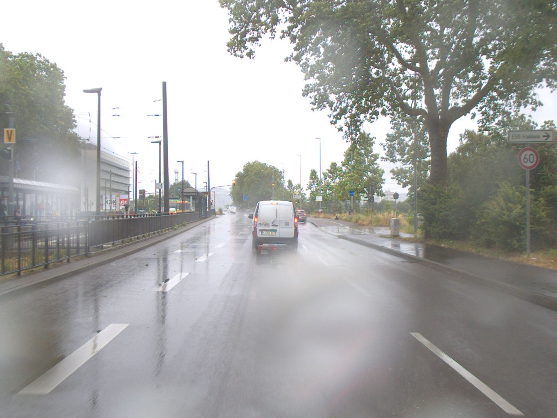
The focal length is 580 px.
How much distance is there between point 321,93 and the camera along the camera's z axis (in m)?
31.5

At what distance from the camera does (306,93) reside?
101 ft

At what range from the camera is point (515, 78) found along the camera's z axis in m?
14.7

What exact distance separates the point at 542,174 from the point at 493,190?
800 cm

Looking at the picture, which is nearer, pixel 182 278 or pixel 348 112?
pixel 182 278

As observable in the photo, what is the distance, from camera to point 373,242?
81.7 feet

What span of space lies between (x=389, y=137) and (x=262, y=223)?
464 inches

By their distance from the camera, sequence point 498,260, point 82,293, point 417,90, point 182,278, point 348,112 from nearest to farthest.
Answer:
point 82,293 < point 182,278 < point 498,260 < point 417,90 < point 348,112

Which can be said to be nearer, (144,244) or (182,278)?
(182,278)

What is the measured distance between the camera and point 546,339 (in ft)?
23.4

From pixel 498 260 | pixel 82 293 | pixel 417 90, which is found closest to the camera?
pixel 82 293

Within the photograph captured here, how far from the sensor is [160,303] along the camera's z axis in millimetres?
9173

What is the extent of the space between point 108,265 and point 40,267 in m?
2.33

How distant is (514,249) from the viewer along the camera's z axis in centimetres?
1710

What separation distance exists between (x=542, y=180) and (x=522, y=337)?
20830 mm

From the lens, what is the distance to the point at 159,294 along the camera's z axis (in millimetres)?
10165

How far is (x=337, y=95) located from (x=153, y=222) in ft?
33.7

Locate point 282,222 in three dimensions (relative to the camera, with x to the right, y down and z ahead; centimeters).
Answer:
(15, 48, 2091)

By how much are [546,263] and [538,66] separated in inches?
188

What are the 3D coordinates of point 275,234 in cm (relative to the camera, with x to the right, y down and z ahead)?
(-12, 89, 2082)

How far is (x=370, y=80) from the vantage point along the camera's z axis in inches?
1180

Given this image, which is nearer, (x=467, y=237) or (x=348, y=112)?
(x=467, y=237)

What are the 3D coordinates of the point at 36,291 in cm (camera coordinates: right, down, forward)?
(-428, 139, 1018)
